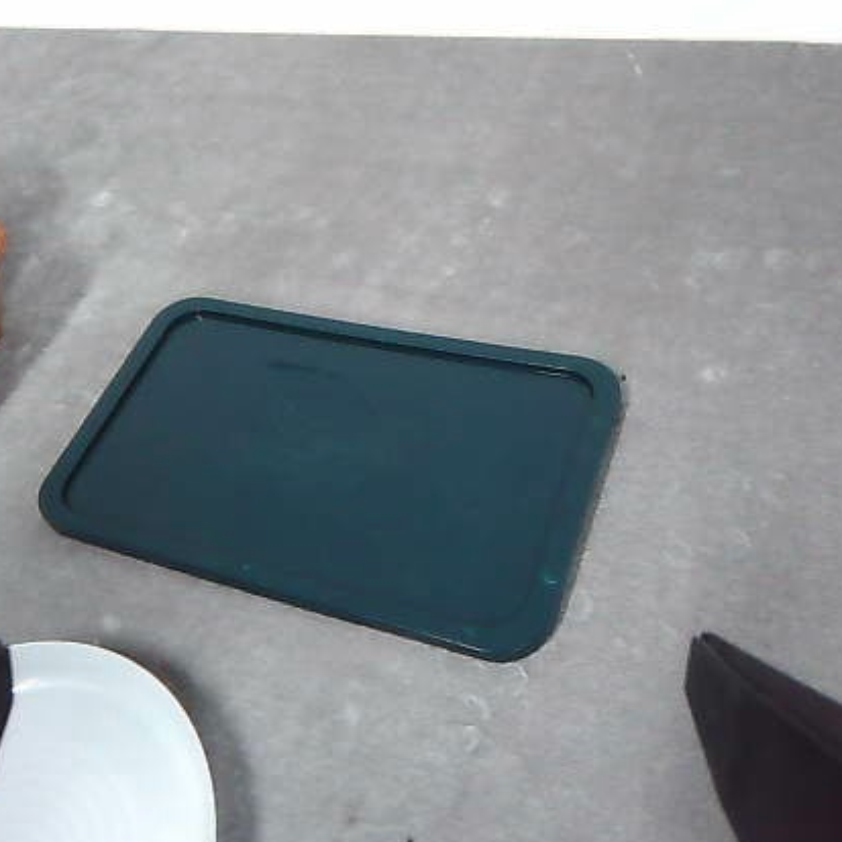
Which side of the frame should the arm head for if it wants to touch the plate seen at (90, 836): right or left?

left

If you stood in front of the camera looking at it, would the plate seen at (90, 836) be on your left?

no

